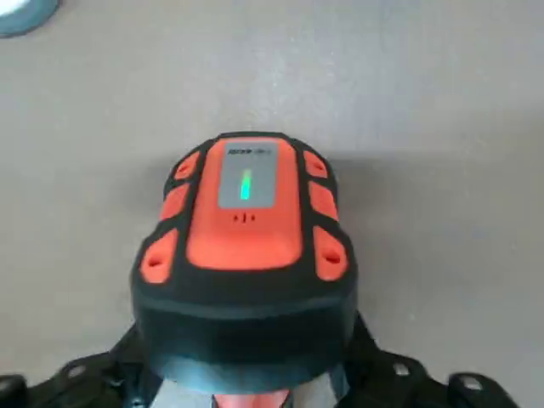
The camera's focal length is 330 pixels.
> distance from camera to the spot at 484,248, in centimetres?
17.3 cm
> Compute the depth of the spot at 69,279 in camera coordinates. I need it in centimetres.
18.8 cm
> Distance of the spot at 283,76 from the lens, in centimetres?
16.0 cm
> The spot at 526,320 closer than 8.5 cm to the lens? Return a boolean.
False
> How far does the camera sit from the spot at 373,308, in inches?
7.2 in
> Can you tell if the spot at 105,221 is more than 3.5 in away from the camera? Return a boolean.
True
